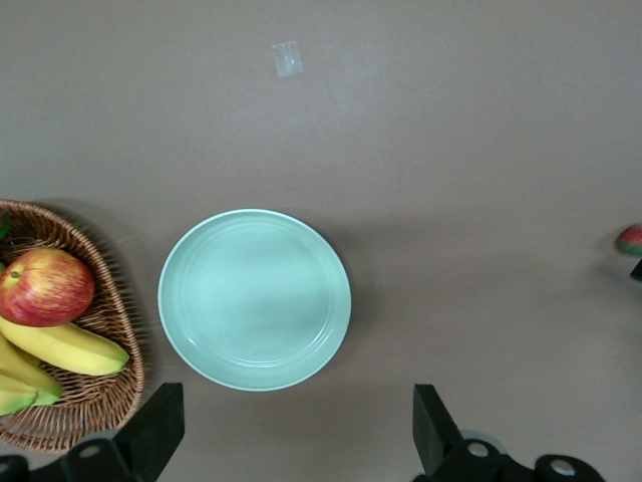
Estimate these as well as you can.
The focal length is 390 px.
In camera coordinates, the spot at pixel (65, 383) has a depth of 43.4 centimetres.
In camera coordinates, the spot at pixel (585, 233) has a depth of 41.3 centimetres.
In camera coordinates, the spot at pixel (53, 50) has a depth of 36.8 centimetres.
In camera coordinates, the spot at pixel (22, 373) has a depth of 37.3 centimetres.
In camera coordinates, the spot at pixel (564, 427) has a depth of 46.2 centimetres.
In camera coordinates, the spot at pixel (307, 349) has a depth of 42.4 centimetres.
